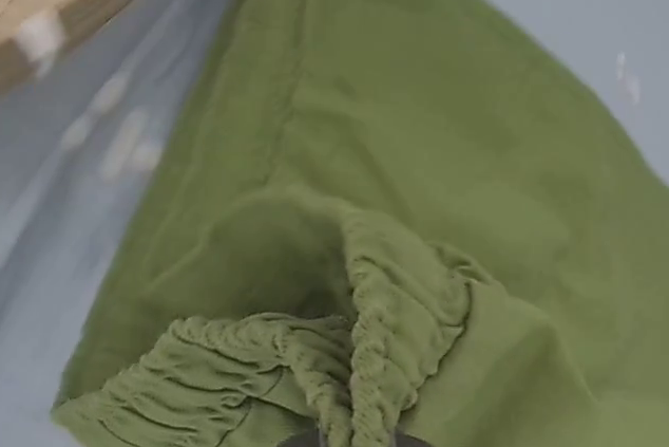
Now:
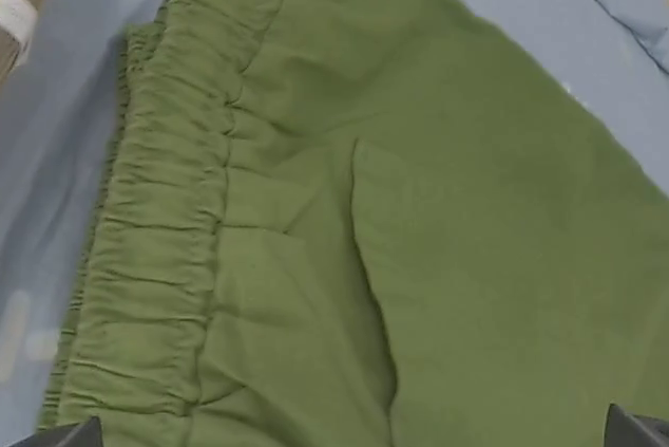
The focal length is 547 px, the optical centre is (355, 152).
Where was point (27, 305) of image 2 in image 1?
[142, 122]
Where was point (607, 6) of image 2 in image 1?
out of view
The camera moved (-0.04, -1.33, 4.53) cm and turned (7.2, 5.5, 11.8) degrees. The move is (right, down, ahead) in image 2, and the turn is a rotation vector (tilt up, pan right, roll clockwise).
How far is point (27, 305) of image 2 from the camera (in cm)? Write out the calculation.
Same point in image 1: (142, 122)
Lens distortion: too large to triangulate
Estimated depth: about 14.1 cm
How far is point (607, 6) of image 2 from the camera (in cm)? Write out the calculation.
Same point in image 1: out of view, so can't triangulate
Estimated depth: about 62.0 cm
